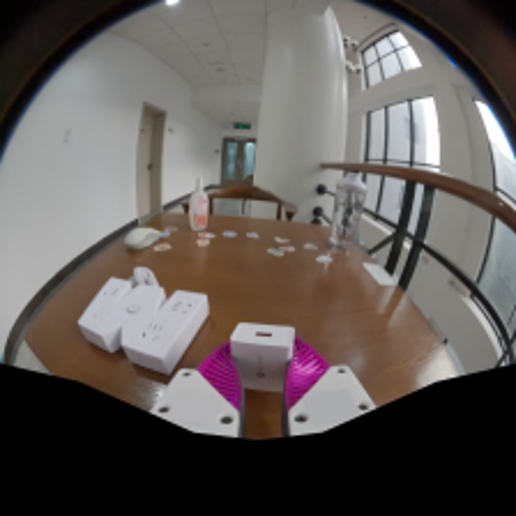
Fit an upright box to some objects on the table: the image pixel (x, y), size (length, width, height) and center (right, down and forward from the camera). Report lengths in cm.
white power strip: [160, 342]; [10.7, 6.3, 3.4]; [-10.1, 8.1, 19.6] cm

